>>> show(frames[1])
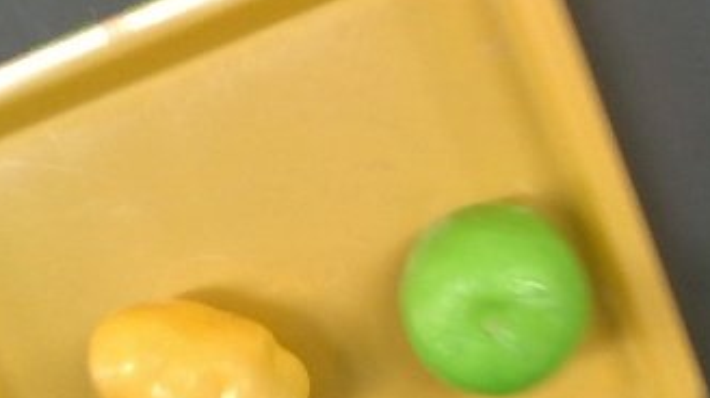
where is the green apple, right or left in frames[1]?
right

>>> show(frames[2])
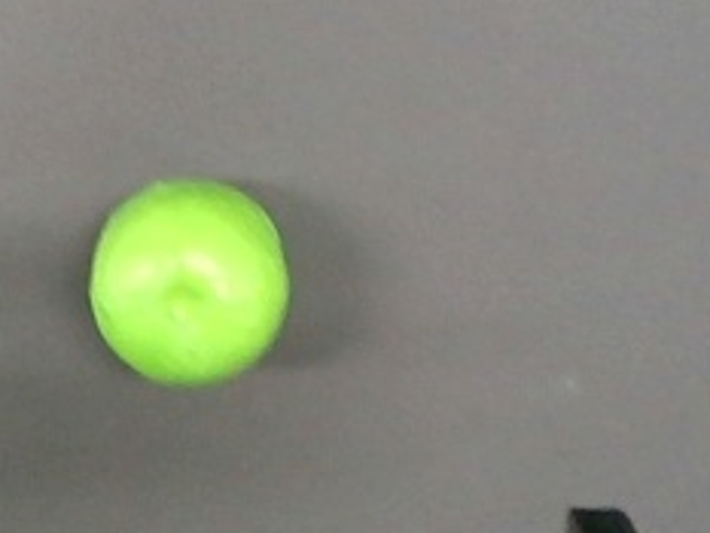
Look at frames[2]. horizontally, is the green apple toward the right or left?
left

